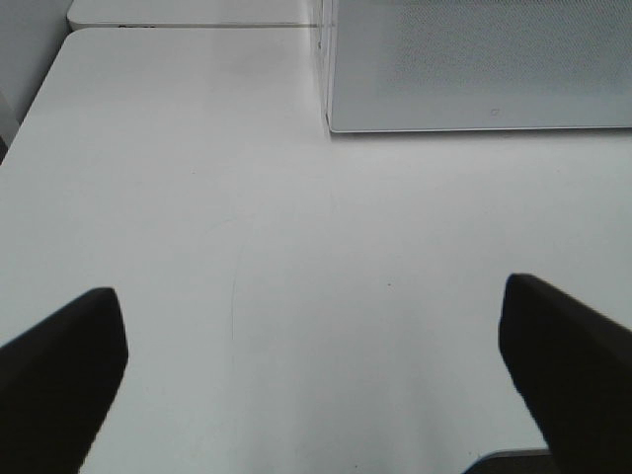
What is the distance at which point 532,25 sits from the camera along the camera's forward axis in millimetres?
428

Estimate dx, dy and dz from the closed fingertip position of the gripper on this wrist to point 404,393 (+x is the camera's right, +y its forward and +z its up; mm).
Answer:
(64, 226, -94)

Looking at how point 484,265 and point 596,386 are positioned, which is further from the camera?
point 484,265

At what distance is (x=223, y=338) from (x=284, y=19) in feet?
1.56

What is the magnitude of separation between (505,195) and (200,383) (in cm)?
32.2

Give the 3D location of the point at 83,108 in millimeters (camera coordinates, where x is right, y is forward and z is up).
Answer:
(-258, 549, 120)

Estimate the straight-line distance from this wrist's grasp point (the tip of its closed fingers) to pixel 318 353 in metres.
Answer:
0.25

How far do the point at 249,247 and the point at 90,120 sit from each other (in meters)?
0.25

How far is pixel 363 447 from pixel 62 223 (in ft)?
1.05

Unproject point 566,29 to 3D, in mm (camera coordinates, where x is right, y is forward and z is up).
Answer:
(222, 432, 164)

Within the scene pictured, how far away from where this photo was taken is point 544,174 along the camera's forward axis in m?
0.49

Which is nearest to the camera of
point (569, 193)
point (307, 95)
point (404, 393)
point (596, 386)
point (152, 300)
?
point (596, 386)

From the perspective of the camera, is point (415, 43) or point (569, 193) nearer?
point (415, 43)

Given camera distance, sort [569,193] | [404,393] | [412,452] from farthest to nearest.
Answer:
[569,193] > [404,393] > [412,452]

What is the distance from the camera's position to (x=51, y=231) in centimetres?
43.6

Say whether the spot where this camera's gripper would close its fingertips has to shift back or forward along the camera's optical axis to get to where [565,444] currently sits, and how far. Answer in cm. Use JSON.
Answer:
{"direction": "back", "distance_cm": 2.1}

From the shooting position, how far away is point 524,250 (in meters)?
0.43

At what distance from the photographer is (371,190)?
0.47 meters

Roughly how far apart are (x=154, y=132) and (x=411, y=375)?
359 millimetres

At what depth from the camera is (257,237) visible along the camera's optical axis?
435mm

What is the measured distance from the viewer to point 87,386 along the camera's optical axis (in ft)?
0.33

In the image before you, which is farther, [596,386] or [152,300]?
[152,300]

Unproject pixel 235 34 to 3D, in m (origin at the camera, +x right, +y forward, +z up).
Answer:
(-0.105, 0.654, 0.242)

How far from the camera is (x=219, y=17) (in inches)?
26.70

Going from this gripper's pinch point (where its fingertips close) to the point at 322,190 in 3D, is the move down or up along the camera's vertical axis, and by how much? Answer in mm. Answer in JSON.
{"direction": "up", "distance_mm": 56}

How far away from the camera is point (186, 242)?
430 mm

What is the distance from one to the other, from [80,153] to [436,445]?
1.391 ft
